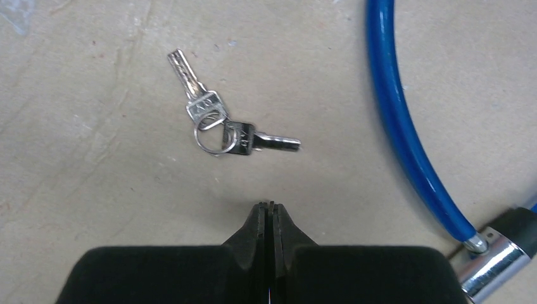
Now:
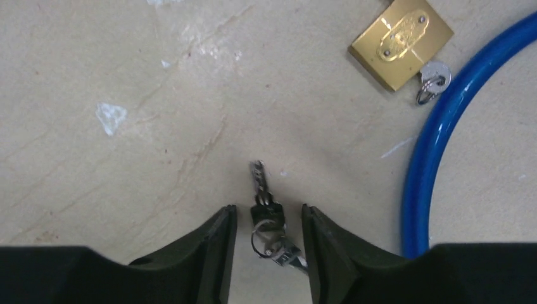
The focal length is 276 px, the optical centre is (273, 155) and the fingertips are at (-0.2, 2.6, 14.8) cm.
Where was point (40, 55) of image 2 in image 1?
out of view
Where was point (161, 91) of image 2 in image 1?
out of view
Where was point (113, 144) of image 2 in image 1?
[30, 45]
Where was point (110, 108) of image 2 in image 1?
[14, 1]
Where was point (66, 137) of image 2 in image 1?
out of view
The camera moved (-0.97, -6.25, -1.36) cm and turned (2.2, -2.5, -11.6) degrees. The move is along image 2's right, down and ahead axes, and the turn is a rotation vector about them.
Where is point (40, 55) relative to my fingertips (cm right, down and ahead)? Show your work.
Same point in image 1: out of view, so can't triangulate
Estimated depth ≈ 14.1 cm
Right of the camera ≈ -12.1 cm
Down from the camera ≈ -5.2 cm
Offset = (right, down, depth) - fingertips = (-12.1, -5.2, 14.1) - (-0.2, 2.6, 14.8) = (-11.9, -7.8, -0.7) cm
If I closed now, would that point be between the fingertips? no
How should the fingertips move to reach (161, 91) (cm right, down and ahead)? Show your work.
Same point in image 1: out of view, so can't triangulate
Estimated depth ≈ 14.3 cm
Right of the camera = (x - centre x) · depth / focal length = (161 - 273) · 14.3 / 276 = -5.8 cm
Down from the camera = (y - centre y) · depth / focal length = (91 - 155) · 14.3 / 276 = -3.3 cm
Offset = (right, down, depth) - fingertips = (-5.8, -3.3, 14.3) - (-0.2, 2.6, 14.8) = (-5.6, -5.9, -0.5) cm
If I closed now, would that point be between the fingertips? no
